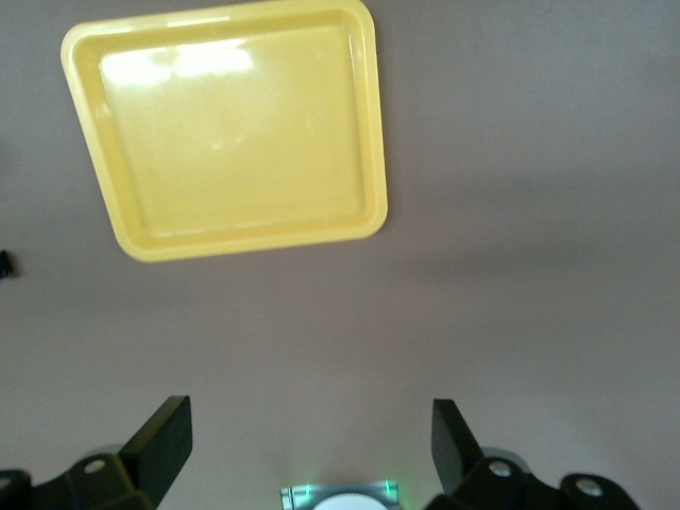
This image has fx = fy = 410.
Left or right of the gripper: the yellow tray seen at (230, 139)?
left
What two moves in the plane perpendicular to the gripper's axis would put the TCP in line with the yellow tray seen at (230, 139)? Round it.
left by 12 centimeters, then up by 16 centimeters
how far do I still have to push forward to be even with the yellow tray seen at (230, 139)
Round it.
35 centimeters
